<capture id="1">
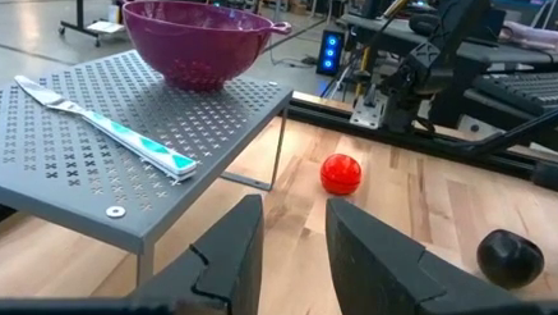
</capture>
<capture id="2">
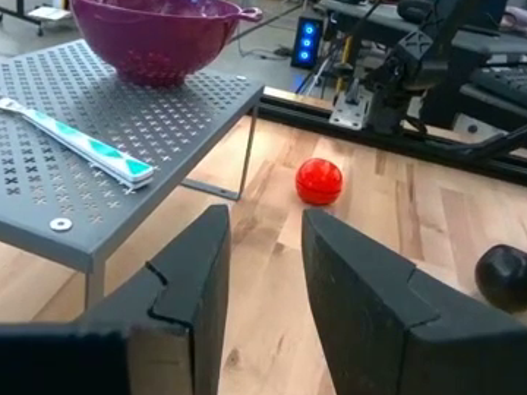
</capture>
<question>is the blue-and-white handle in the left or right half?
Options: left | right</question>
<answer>left</answer>
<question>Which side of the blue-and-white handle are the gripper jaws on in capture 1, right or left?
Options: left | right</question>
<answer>right</answer>
